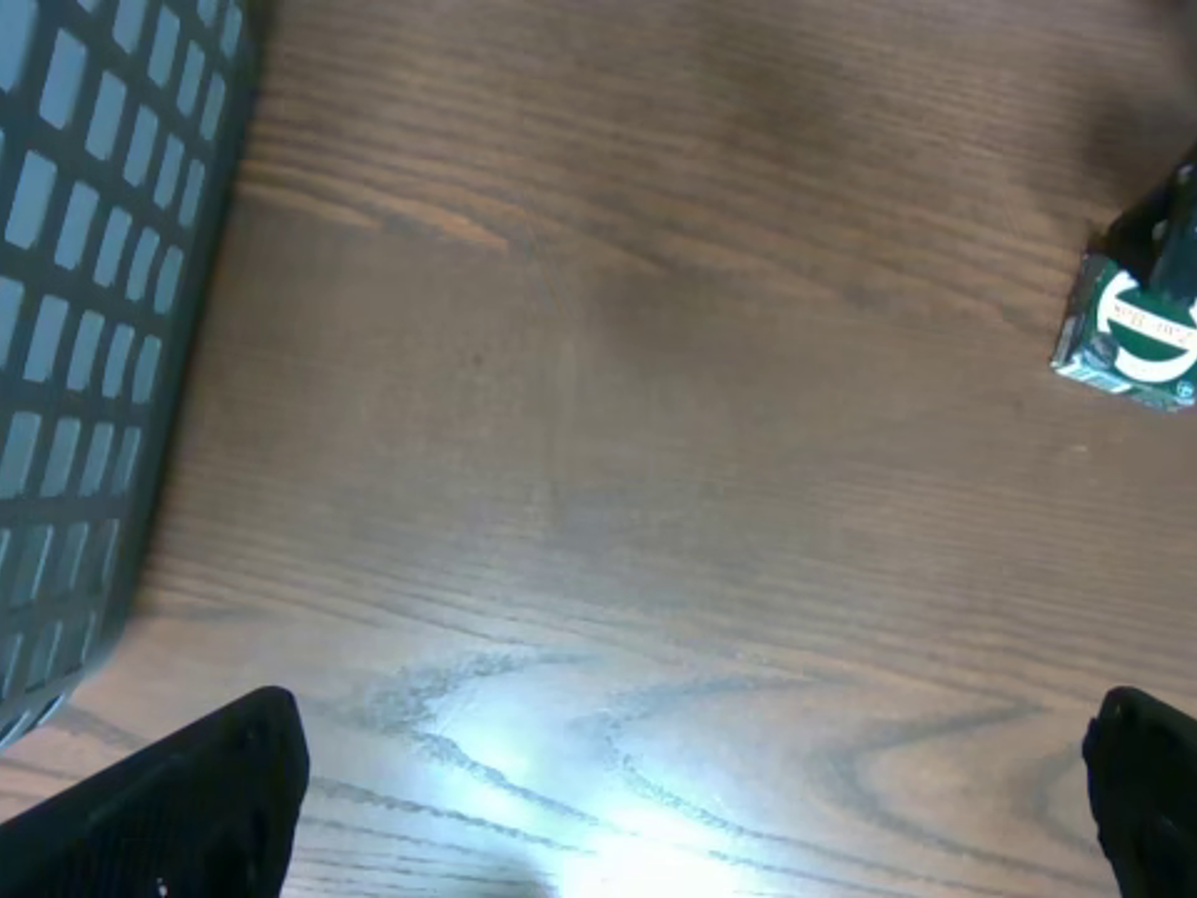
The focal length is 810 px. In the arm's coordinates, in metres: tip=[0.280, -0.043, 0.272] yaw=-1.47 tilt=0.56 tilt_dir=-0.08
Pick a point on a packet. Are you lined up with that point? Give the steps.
Packet: pixel (1138, 337)
Spot straight below the gripper: (618, 578)
Offset right in the picture ≈ 0.240 m
Offset up in the picture ≈ 0.116 m
Picture right, in the arm's axes = (cos(yaw), sin(yaw)) = (cos(-1.47), sin(-1.47)) = (0.101, -0.995)
Picture up, in the arm's axes = (-sin(yaw), cos(yaw)) = (0.995, 0.101)
Move = offset right × picture right + offset up × picture up = 0.240 × (0.101, -0.995) + 0.116 × (0.995, 0.101) = (0.140, -0.227) m
Target = tip + move = (0.280, -0.043) + (0.140, -0.227) = (0.420, -0.270) m
Length of the move = √(0.140² + (-0.227)²) = 0.267 m
Lined up (within 0.02 m)? 0.267 ≥ 0.02, so no
